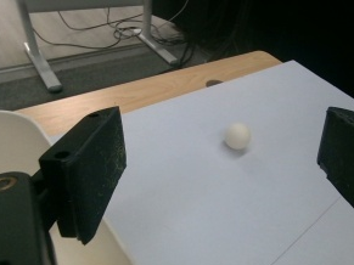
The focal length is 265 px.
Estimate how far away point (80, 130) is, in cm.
8.4
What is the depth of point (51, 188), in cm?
7.2
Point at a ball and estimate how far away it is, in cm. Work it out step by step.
Position in the image: (237, 135)
Opposite edges: (237, 123), (237, 150)
Size in the image = 150 - 123 = 27 px
Real size ≈ 4.0 cm
Distance from the camera = focal length * real size / size in the image = 265 * 4.0 / 27 = 39.3 cm
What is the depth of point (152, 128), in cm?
41.0
